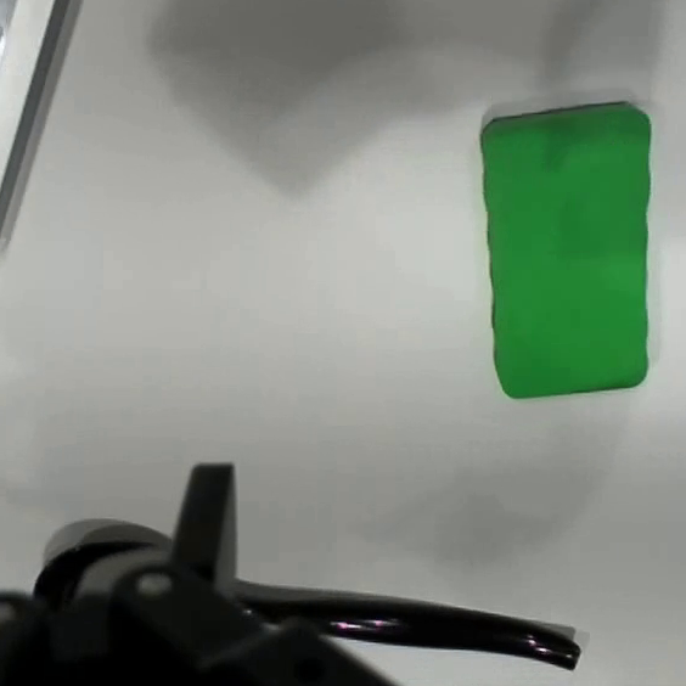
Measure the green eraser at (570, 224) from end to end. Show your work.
Actual span ≈ 10.3 cm
Opposite edges: (564, 111), (580, 392)
Span in pixels = √((580 − 564)² + (392 − 111)²) = 281 px
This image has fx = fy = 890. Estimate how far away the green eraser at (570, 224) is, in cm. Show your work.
Distance from the camera = focal length × actual span / span in pixels = 890 × 10.3 / 281 = 32.6 cm
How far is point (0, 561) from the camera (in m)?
0.417
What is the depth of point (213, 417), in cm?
37.9
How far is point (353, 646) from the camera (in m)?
0.423
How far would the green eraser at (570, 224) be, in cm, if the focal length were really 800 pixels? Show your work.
Distance from the camera = focal length × actual span / span in pixels = 800 × 10.3 / 281 = 29.3 cm
